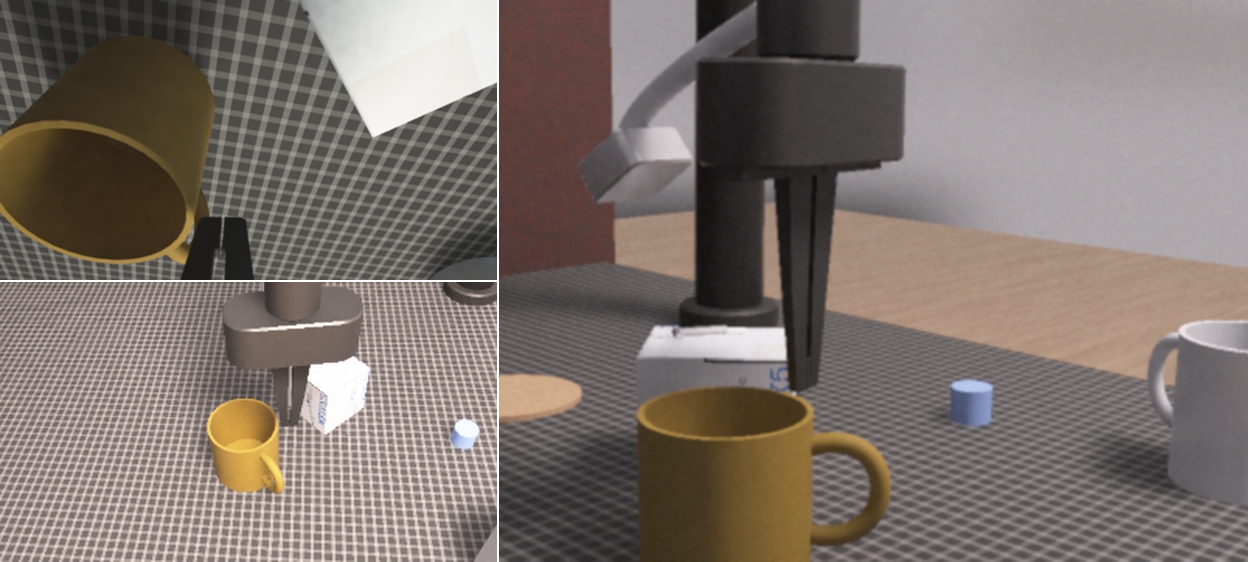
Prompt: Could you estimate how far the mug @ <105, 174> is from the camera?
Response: In camera coordinates, the mug @ <105, 174> has a depth of 19.4 centimetres.

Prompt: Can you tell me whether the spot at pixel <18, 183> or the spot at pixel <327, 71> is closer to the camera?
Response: The nearer to the camera, of the spot at pixel <18, 183> and the spot at pixel <327, 71>, is the spot at pixel <18, 183>.

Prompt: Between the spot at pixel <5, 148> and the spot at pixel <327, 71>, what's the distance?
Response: The spot at pixel <5, 148> and the spot at pixel <327, 71> are 15.0 centimetres apart.

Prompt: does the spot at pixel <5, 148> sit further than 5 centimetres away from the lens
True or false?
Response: true

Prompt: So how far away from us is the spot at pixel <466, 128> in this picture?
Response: The camera's distance to the spot at pixel <466, 128> comes out to 20.2 centimetres.

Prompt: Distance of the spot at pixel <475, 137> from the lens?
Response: Relative to the camera, the spot at pixel <475, 137> sits at a depth of 20.6 centimetres.

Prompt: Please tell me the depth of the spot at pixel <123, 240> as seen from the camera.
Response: By my estimate, the spot at pixel <123, 240> is 16.7 centimetres from the camera.

